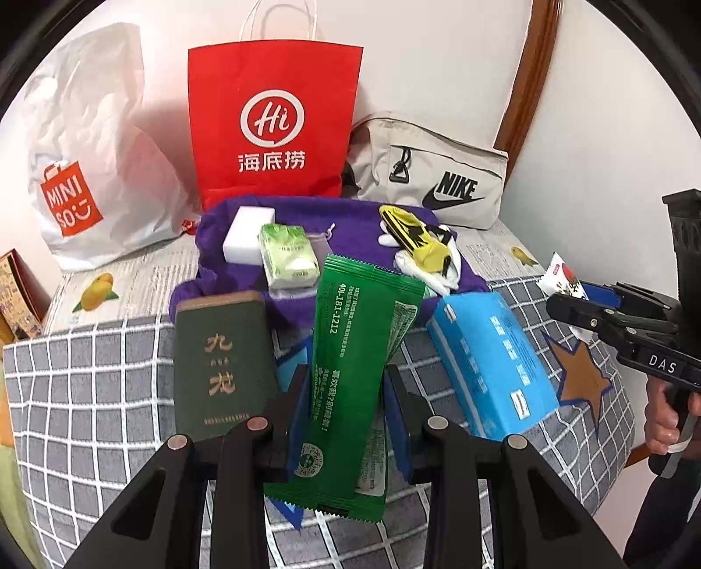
What depth does the camera see the spot at <457, 374> at? Roughly is fine.
Answer: approximately 10 inches
Is the spot at <400, 504> set back farther from the camera than the spot at <242, 190>?
Answer: no
Compute the depth of the spot at <236, 499> in camera coordinates. Roughly is fine.
Answer: approximately 2 inches
From this vantage point, how far off is the spot at <275, 106>? Roughly is fine.
Answer: approximately 11 inches
How do the spot at <355, 400> and the spot at <453, 455> compare, which is closer to the camera?
Answer: the spot at <453, 455>
